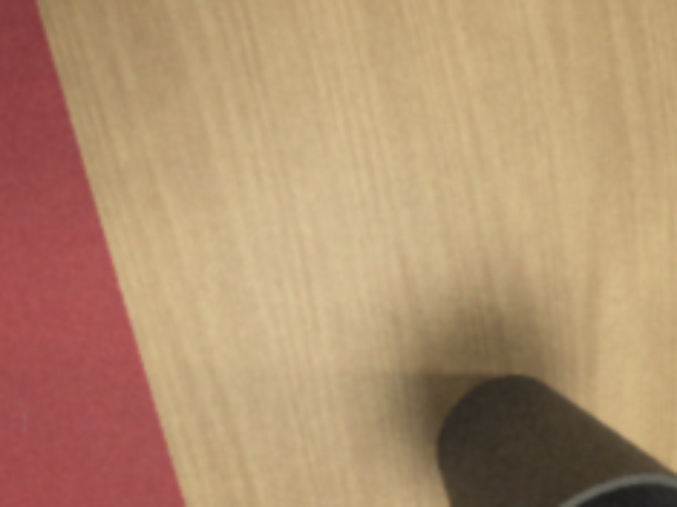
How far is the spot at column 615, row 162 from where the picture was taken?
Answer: 32.2 cm
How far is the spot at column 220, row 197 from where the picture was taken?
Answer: 29.7 cm
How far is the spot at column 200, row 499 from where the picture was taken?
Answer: 32.8 cm
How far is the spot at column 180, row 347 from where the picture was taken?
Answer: 30.9 cm
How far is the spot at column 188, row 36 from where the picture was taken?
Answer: 28.1 cm
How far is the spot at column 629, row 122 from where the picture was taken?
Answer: 31.9 cm
